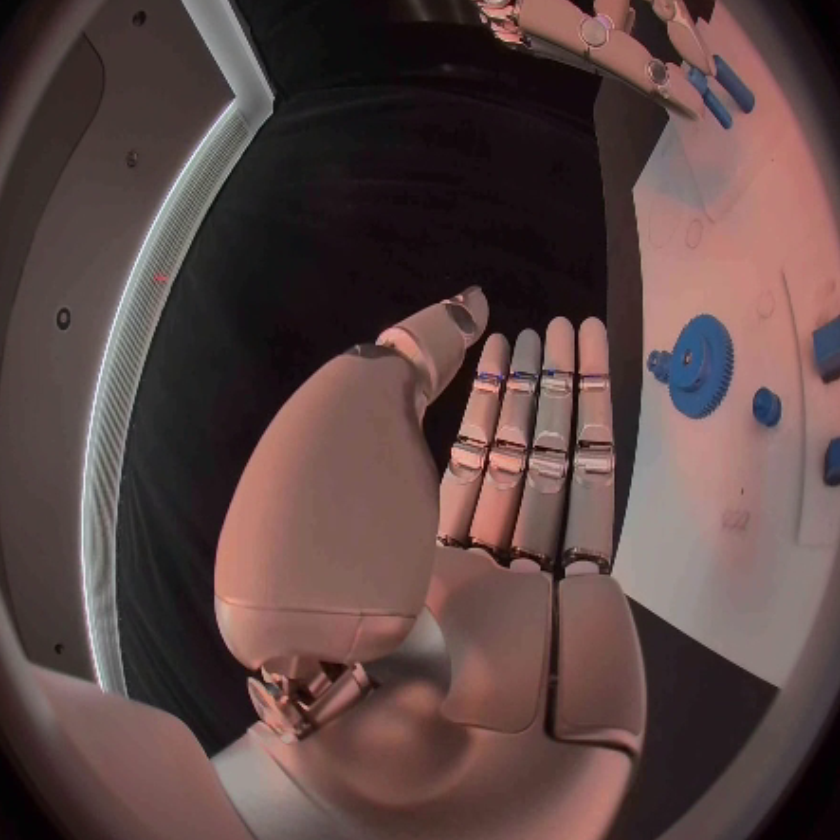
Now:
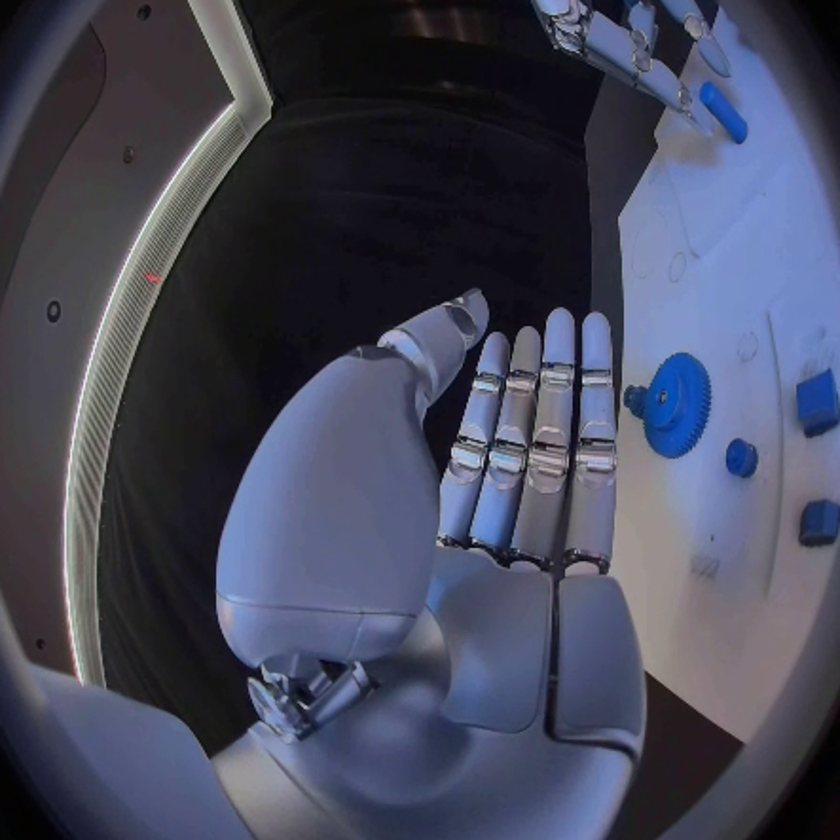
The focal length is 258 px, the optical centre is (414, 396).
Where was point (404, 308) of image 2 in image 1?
[415, 291]
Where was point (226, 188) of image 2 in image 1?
[231, 185]
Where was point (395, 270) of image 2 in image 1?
[407, 254]
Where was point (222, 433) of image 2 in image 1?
[238, 427]
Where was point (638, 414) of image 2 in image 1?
[662, 379]
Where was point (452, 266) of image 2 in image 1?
[464, 247]
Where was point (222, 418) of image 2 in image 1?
[237, 411]
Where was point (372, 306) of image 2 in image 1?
[385, 290]
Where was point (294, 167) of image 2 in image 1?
[299, 159]
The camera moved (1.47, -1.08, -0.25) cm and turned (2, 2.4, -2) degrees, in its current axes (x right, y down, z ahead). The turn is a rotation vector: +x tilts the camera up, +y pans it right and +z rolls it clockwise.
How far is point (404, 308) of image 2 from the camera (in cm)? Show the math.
In image 1: (415, 291)
Lens distortion: too large to triangulate
Depth ≈ 61.2 cm
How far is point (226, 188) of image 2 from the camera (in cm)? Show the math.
In image 1: (231, 185)
Lens distortion: too large to triangulate
Depth ≈ 88.0 cm
